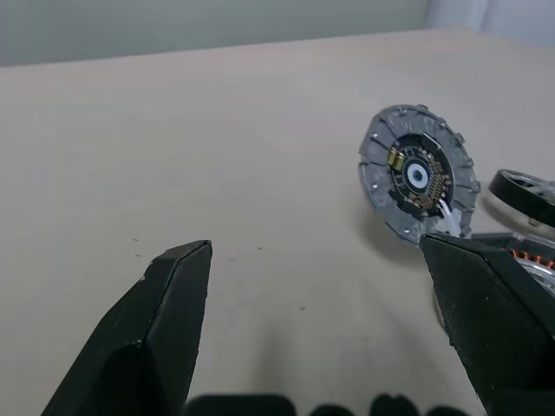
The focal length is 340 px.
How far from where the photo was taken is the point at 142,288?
0.071 metres

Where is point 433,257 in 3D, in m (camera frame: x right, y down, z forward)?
(0.045, 0.013, 0.097)

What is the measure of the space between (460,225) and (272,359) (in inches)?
5.03

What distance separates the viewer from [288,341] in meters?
0.171

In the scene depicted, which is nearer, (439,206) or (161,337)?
(161,337)

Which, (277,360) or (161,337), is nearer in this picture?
(161,337)

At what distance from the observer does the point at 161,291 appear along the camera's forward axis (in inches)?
2.72

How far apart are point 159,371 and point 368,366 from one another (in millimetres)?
128

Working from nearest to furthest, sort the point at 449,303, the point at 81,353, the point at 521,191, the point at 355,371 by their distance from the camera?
the point at 81,353, the point at 449,303, the point at 355,371, the point at 521,191

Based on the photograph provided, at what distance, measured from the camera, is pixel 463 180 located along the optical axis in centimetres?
20.2

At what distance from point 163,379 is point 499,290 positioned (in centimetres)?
6.8

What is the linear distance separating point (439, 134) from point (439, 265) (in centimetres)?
13.6

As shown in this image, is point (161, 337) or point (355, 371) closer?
point (161, 337)

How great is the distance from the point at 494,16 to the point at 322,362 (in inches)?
42.15

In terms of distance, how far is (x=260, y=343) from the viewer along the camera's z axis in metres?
0.170

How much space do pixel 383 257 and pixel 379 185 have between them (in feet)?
0.212

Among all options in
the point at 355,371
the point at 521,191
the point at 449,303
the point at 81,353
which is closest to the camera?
the point at 81,353

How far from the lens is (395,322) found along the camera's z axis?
18.5 centimetres

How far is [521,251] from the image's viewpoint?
193 mm

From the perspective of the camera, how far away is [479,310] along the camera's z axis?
7.5 cm

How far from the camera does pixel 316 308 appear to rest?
0.616 ft

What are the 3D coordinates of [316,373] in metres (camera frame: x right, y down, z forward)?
(0.020, 0.076, 0.159)

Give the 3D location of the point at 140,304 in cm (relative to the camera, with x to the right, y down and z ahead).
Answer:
(-2.6, 1.8, 6.6)
